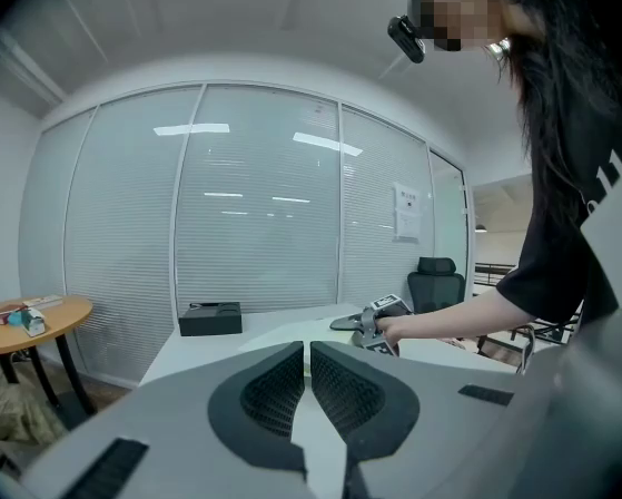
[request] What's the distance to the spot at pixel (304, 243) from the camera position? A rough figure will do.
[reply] 1033 millimetres.
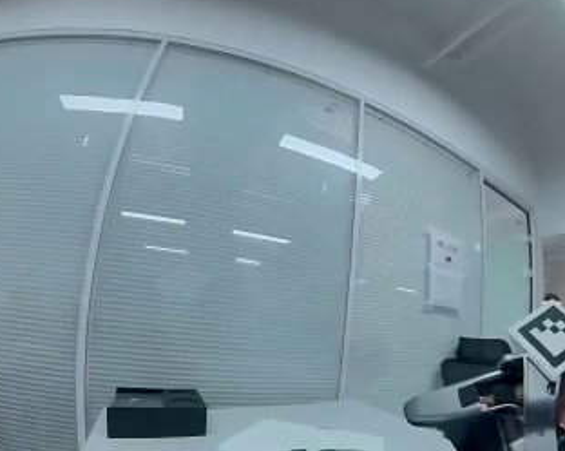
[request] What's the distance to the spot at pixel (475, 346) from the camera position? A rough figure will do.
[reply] 1205 millimetres.
